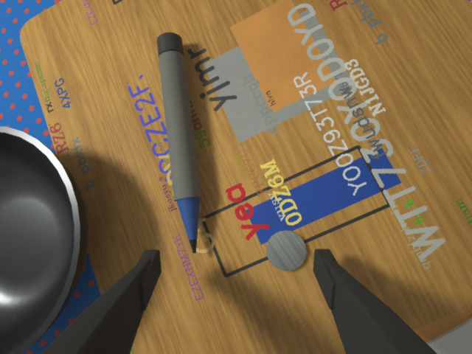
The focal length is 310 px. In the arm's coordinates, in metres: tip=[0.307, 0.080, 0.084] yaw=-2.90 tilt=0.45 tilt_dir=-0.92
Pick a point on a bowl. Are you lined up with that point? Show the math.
Bowl: pixel (36, 239)
Spot straight below the gripper: (243, 256)
Gap right in the image ≈ -0.118 m
Gap up in the image ≈ 0.007 m
Image right, in the arm's axes = (cos(yaw), sin(yaw)) = (cos(-2.90), sin(-2.90)) = (-0.971, -0.239)
Image up, in the arm's axes = (-sin(yaw), cos(yaw)) = (0.239, -0.971)
Move = gap right * image right + gap up * image up = -0.118 * (-0.971, -0.239) + 0.007 * (0.239, -0.971) = (0.116, 0.021) m
New position = tip + move = (0.307, 0.080) + (0.116, 0.021) = (0.423, 0.101) m
Distance to move = sqrt(0.116^2 + 0.021^2) = 0.118 m
Lined up (within 0.02 m)? 0.118 >= 0.02, so no
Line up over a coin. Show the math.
Coin: pixel (286, 250)
Spot straight below the gripper: (243, 256)
Gap right in the image ≈ 0.022 m
Gap up in the image ≈ 0.004 m
Image right, in the arm's axes = (cos(yaw), sin(yaw)) = (cos(-2.90), sin(-2.90)) = (-0.971, -0.239)
Image up, in the arm's axes = (-sin(yaw), cos(yaw)) = (0.239, -0.971)
Move = gap right * image right + gap up * image up = 0.022 * (-0.971, -0.239) + 0.004 * (0.239, -0.971) = (-0.020, -0.009) m
New position = tip + move = (0.307, 0.080) + (-0.020, -0.009) = (0.287, 0.071) m
Distance to move = sqrt((-0.020)^2 + (-0.009)^2) = 0.022 m
Already lined up (within 0.02 m)? 0.022 >= 0.02, so no
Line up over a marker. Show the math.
Marker: pixel (180, 132)
Spot straight below the gripper: (243, 256)
Gap right in the image ≈ -0.030 m
Gap up in the image ≈ 0.062 m
Image right, in the arm's axes = (cos(yaw), sin(yaw)) = (cos(-2.90), sin(-2.90)) = (-0.971, -0.239)
Image up, in the arm's axes = (-sin(yaw), cos(yaw)) = (0.239, -0.971)
Move = gap right * image right + gap up * image up = -0.030 * (-0.971, -0.239) + 0.062 * (0.239, -0.971) = (0.044, -0.053) m
New position = tip + move = (0.307, 0.080) + (0.044, -0.053) = (0.351, 0.027) m
Distance to move = sqrt(0.044^2 + (-0.053)^2) = 0.069 m
Already lined up (within 0.02 m)? 0.069 >= 0.02, so no
